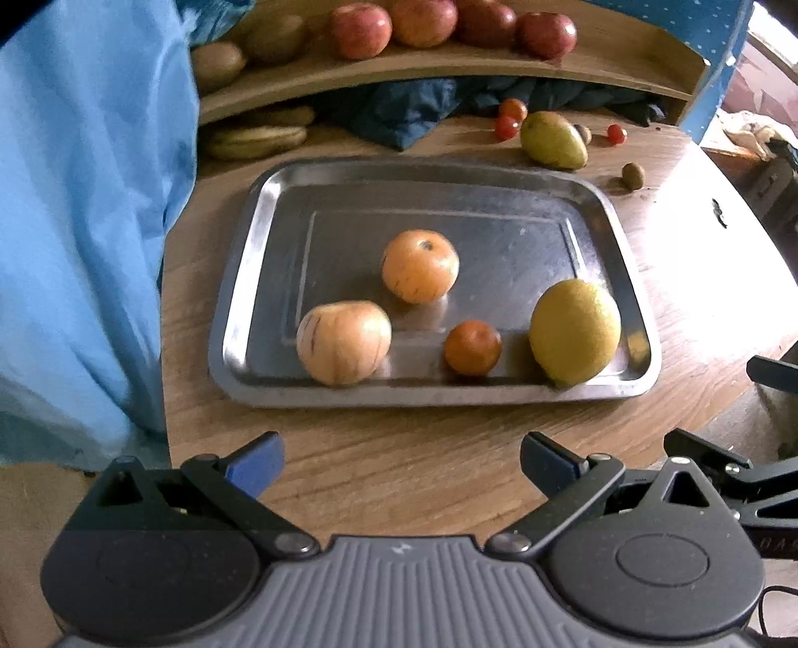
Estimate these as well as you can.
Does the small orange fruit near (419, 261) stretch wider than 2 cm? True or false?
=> True
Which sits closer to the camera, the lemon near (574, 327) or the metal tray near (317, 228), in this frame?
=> The lemon
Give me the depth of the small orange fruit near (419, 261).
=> 21.4 cm
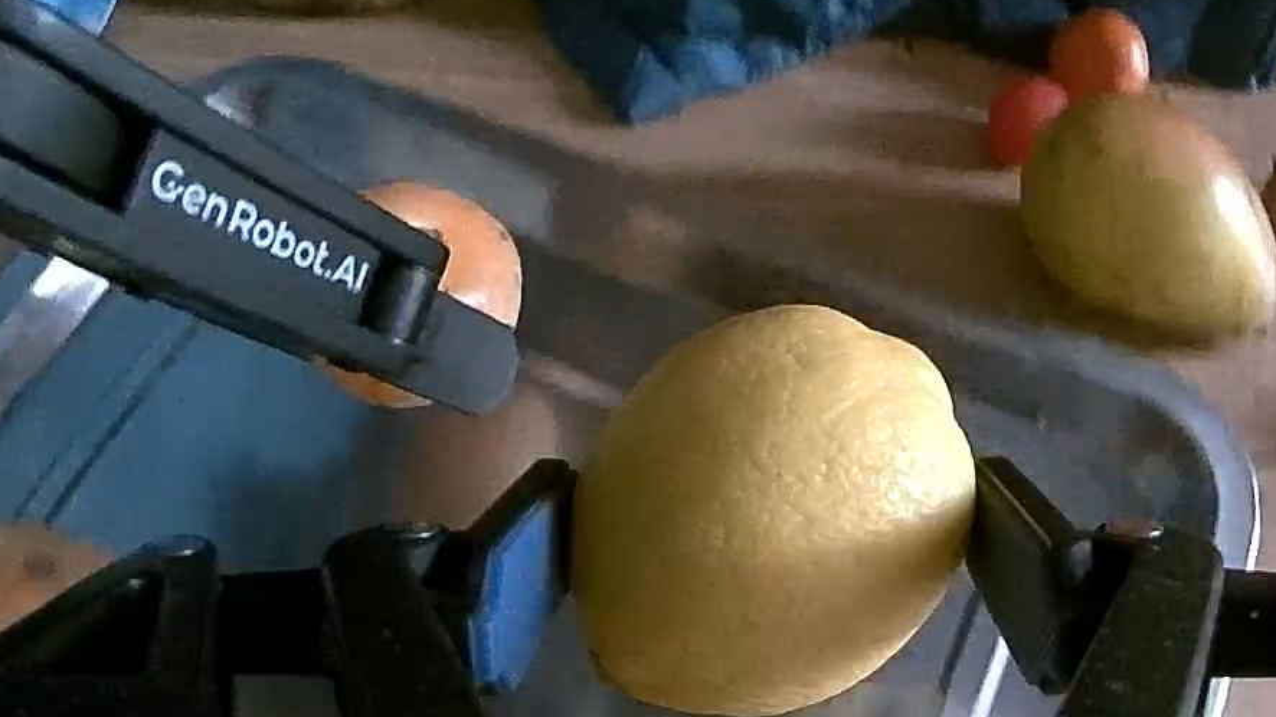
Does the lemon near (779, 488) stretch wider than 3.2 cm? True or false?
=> True
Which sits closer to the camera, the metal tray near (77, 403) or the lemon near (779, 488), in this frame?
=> The lemon
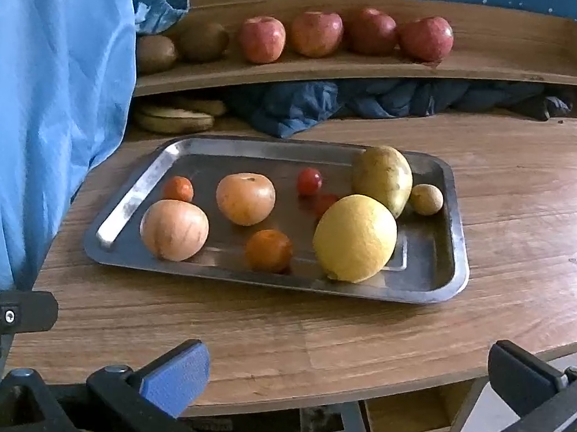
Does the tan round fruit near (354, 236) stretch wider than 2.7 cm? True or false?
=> True
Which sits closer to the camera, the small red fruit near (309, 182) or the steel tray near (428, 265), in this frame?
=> The steel tray
